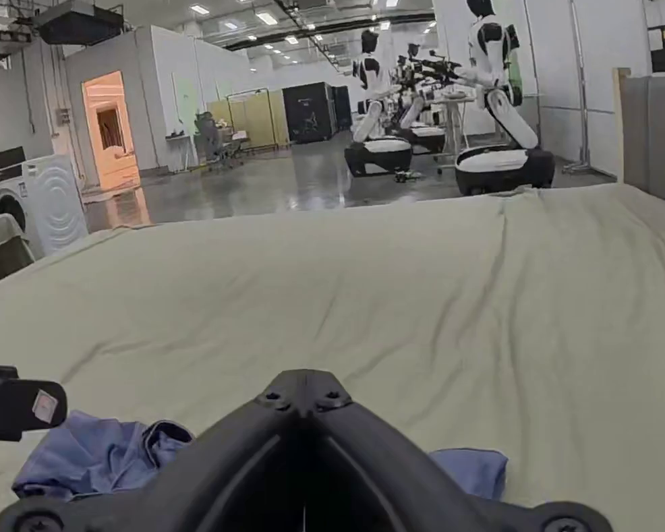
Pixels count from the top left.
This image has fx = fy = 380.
- Check whether the distance from the camera to the spot at (x=383, y=172) exceeds 2 m. Yes or no?
- Yes.
- Give the depth of the spot at (x=546, y=168) relative to the camera. Answer in a sentence.
- From the lens, the spot at (x=546, y=168) is about 2.29 m away.
- Please report the distance between the lens and the spot at (x=63, y=75). Answer in a sentence.
- Seen from the camera, the spot at (x=63, y=75) lies at a depth of 5.98 m.
